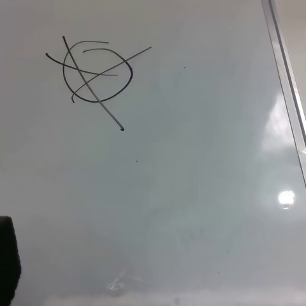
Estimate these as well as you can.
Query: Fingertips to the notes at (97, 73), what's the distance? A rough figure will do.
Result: 405 millimetres
